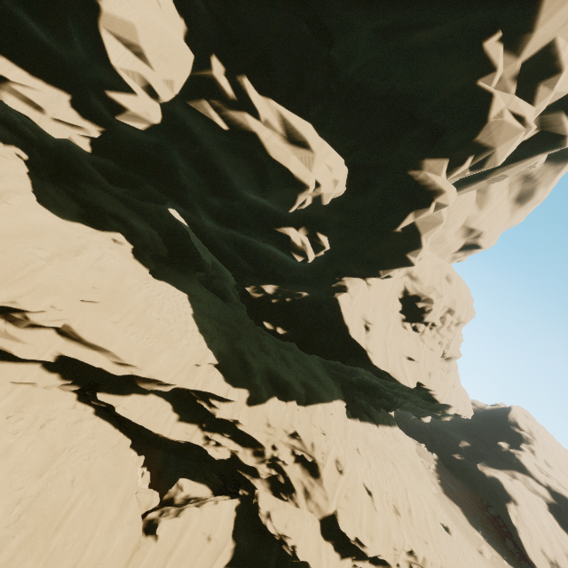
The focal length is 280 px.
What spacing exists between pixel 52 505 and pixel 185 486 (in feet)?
23.8

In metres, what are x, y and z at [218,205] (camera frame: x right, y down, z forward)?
(-3.67, -4.43, 16.00)

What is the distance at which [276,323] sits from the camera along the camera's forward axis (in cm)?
1565

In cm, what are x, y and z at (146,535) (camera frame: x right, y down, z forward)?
(-554, 1017, 1148)

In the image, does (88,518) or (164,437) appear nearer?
(88,518)

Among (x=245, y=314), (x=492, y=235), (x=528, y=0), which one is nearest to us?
(x=528, y=0)

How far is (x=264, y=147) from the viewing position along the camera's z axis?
35.6 ft

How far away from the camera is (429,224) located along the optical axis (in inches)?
624

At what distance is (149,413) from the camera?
1244 centimetres

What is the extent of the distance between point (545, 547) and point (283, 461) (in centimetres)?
5248

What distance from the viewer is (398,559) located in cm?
1577

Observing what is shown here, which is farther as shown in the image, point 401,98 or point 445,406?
point 445,406

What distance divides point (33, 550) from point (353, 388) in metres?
28.5

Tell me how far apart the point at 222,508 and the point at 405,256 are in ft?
53.5

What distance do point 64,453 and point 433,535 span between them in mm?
21845

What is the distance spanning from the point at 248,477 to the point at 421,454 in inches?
2169

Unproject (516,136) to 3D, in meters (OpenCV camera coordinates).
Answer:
(10.66, -6.76, 12.99)

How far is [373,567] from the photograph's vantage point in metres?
15.5

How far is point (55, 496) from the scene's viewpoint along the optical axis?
8.58 metres

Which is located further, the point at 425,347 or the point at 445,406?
the point at 445,406

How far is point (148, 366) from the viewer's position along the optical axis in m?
11.3

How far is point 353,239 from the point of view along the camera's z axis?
1712 centimetres

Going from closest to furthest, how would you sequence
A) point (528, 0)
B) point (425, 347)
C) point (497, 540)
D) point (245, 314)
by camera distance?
point (528, 0)
point (425, 347)
point (245, 314)
point (497, 540)
